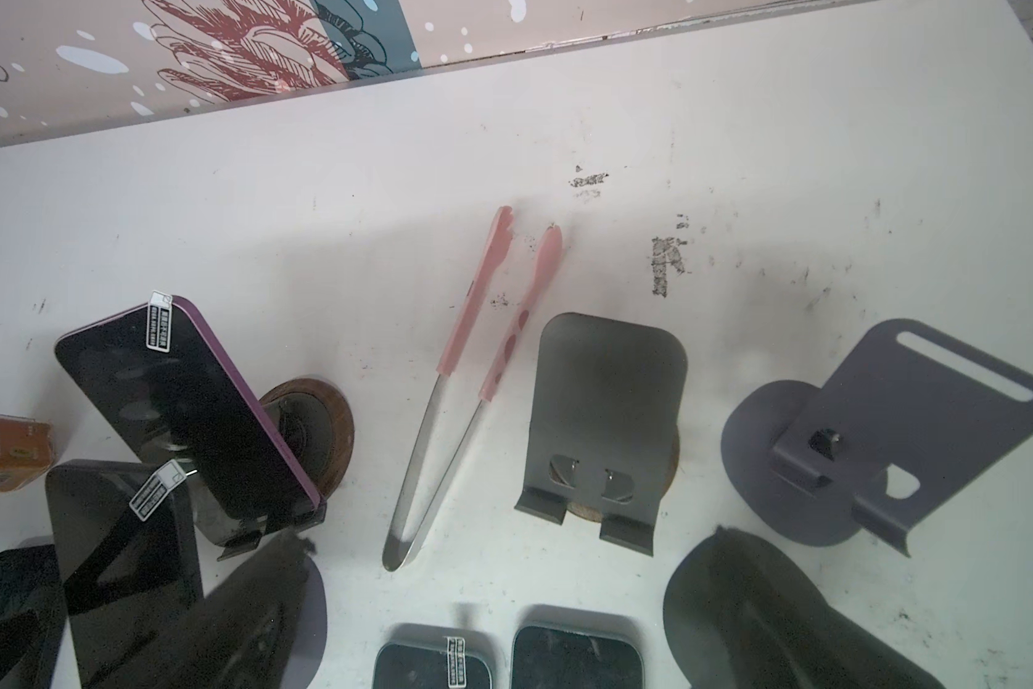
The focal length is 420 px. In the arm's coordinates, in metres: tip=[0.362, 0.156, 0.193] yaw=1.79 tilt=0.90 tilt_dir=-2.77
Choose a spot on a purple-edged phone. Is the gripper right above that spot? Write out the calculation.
Purple-edged phone: pixel (177, 402)
Spot straight below the gripper: (553, 528)
Gap right in the image ≈ -0.192 m
Gap up in the image ≈ 0.057 m
Image right, in the arm's axes = (cos(yaw), sin(yaw)) = (cos(1.79), sin(1.79)) = (-0.217, 0.976)
Image up, in the arm's axes = (-sin(yaw), cos(yaw)) = (-0.976, -0.217)
Move = gap right · image right + gap up · image up = -0.192 · (-0.217, 0.976) + 0.057 · (-0.976, -0.217) = (-0.014, -0.200) m
Target = tip + move = (0.362, 0.156) + (-0.014, -0.200) = (0.348, -0.044) m
Length of the move = √((-0.014)² + (-0.200)²) = 0.200 m
Lined up (within 0.02 m)? 0.200 ≥ 0.02, so no
